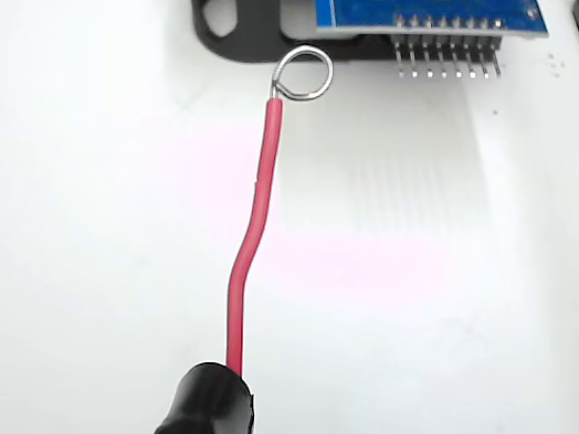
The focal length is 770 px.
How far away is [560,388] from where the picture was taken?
0.28 meters

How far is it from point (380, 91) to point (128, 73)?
0.12m

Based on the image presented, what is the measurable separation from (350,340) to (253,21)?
14.7 cm

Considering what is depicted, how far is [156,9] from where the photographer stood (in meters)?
0.38

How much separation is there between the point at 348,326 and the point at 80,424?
11.1cm

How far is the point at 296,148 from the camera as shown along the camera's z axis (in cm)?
33.3

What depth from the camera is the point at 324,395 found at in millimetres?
278

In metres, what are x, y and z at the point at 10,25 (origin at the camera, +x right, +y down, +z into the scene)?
(-0.152, -0.104, 0.375)

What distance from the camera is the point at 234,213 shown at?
1.038ft

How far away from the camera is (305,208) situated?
1.043ft

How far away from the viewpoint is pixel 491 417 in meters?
0.27

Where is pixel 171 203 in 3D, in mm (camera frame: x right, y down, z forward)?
(-49, -6, 319)

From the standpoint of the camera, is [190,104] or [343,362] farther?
[190,104]

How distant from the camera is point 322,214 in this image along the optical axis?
316mm

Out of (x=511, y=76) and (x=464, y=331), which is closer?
(x=464, y=331)

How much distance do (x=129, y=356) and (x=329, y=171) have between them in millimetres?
115

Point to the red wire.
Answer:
(252,224)
